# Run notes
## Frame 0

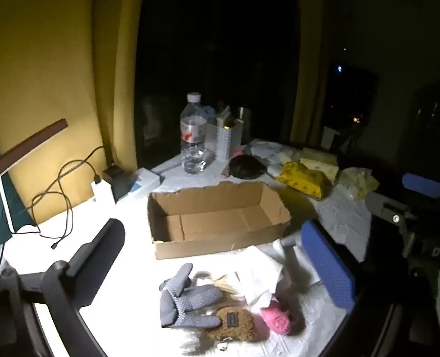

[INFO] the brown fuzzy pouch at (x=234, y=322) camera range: 25.5 cm
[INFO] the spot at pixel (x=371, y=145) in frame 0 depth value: 183.6 cm
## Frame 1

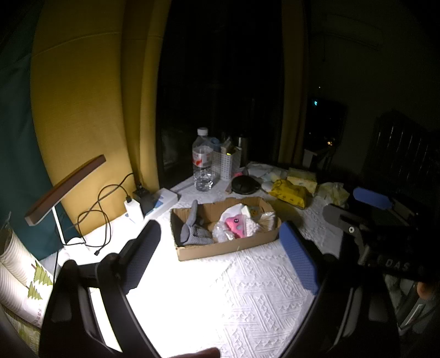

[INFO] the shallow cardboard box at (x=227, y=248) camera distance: 36.5 cm
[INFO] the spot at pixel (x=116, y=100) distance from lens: 27.9 cm
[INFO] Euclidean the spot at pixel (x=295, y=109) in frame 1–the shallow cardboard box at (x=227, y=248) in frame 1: 85.6 cm
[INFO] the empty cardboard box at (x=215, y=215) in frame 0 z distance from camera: 47.2 cm
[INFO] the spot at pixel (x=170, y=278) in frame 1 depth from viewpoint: 31.4 cm
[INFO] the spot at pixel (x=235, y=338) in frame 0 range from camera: 24.6 cm
